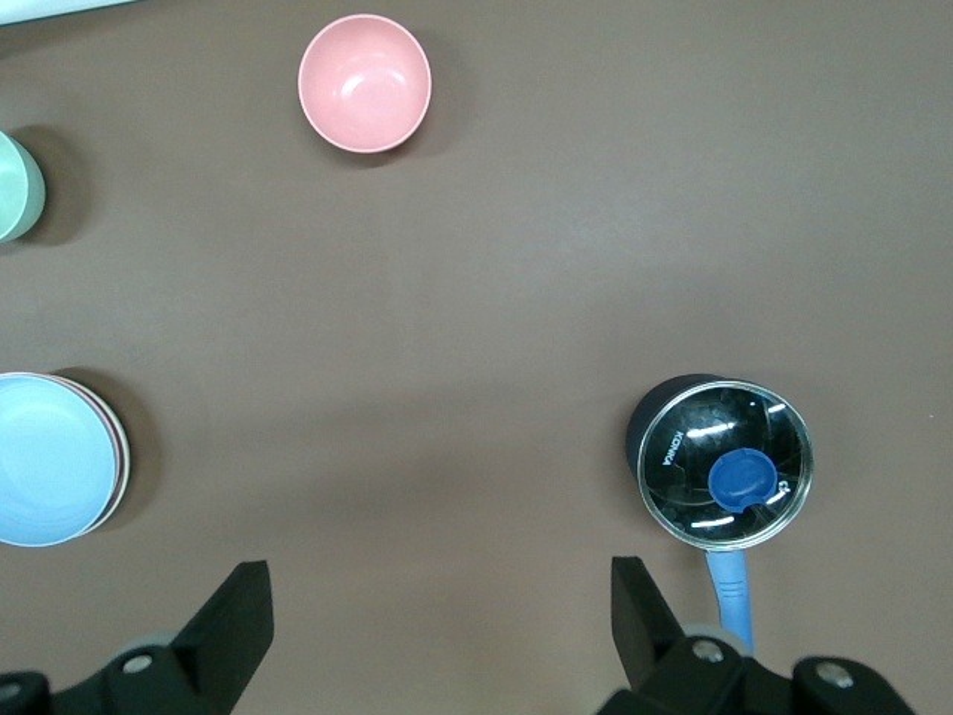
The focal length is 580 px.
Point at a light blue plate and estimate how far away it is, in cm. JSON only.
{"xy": [57, 455], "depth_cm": 66.8}
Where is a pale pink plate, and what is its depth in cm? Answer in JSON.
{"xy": [365, 67], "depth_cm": 62.0}
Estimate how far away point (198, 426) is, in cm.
68.0
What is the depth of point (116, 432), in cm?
65.3
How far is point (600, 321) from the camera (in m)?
0.64
